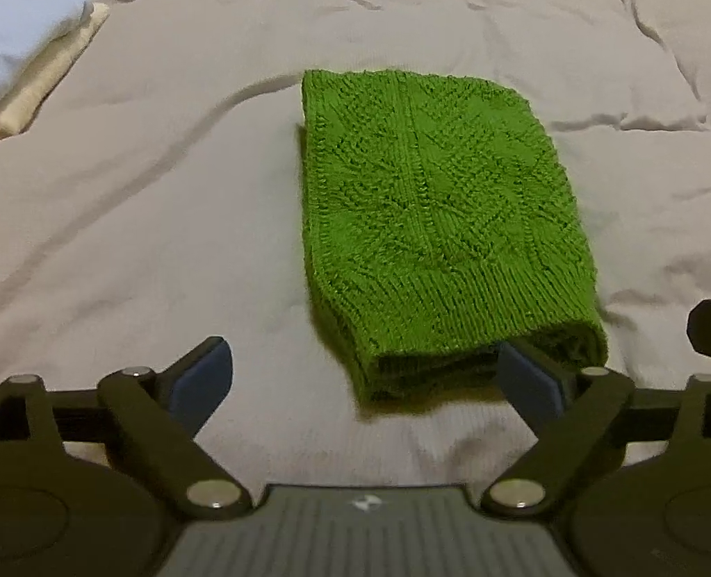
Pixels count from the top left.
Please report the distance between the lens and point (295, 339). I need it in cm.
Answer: 29.6 centimeters.
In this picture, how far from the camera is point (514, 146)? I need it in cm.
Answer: 35.5 centimeters.
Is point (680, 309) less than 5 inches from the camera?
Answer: No.
